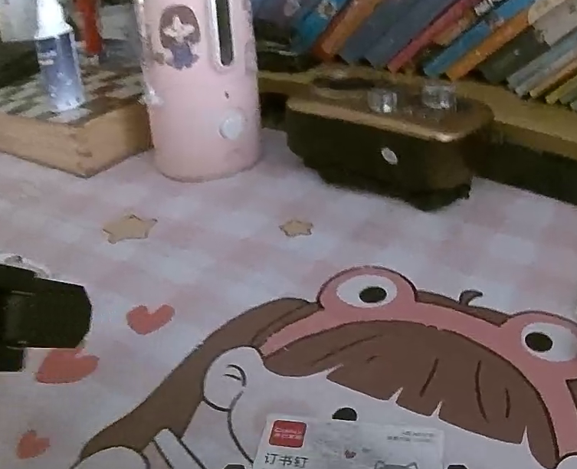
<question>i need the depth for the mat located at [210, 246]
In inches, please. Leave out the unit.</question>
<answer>13.5</answer>
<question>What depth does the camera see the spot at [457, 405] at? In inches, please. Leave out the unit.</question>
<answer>8.7</answer>
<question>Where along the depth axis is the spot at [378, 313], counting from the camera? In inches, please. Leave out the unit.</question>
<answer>10.9</answer>
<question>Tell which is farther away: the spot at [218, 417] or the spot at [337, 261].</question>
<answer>spot at [337, 261]</answer>
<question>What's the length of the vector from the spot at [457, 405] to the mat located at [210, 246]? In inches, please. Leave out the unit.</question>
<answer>7.1</answer>
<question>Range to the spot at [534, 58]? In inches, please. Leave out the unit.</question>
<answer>17.2</answer>
